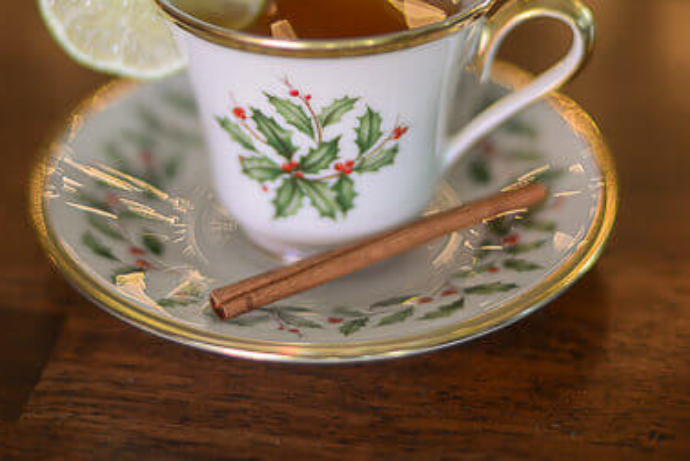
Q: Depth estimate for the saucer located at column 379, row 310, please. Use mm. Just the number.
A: 381
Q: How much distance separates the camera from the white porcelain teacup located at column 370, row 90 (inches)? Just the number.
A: 15.4
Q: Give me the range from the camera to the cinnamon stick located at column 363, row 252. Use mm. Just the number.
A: 395
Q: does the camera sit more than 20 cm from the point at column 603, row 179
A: yes
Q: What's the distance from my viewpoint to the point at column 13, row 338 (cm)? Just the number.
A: 39.1
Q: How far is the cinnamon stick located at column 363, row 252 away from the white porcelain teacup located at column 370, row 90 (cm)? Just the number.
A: 3.9
